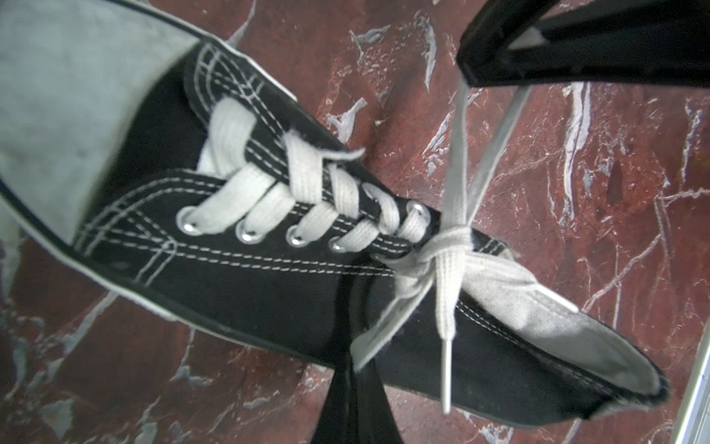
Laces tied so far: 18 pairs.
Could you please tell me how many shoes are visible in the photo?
There is one shoe visible.

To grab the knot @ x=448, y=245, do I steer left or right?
right

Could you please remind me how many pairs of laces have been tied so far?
So far, 18 pairs of laces have been tied.

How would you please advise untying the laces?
Gently pull a loose lace end.

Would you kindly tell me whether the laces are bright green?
No, the laces are white.

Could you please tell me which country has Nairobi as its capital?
Nairobi is the capital of Kenya.

